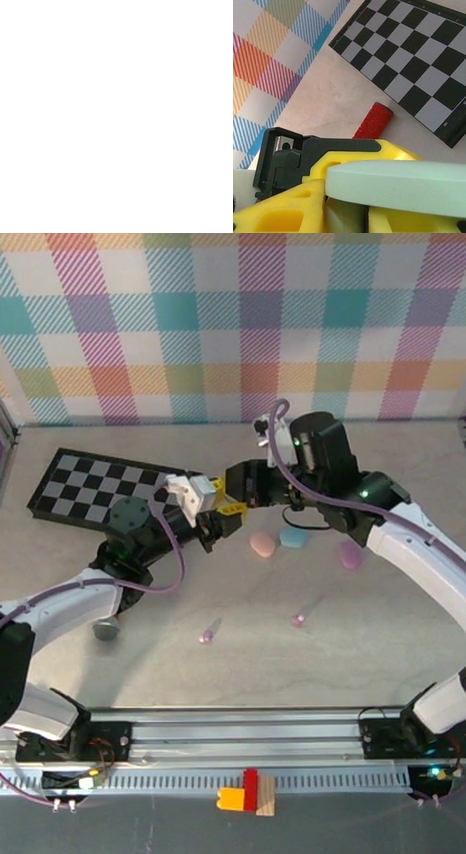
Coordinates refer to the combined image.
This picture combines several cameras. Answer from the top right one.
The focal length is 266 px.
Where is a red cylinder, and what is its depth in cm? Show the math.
Location: (373, 122)
Edge pixels: (364, 119), (383, 131)
Size in the image = √((383 - 364)² + (131 - 119)²) = 22 px
True size ≈ 3.9 cm
Depth = focal length · true size / size in the image = 266 · 3.9 / 22 = 47.2 cm
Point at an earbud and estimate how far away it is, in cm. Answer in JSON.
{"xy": [346, 229], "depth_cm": 8.3}
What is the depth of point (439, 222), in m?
0.064
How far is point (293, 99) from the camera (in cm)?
68.2
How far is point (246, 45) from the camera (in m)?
0.643
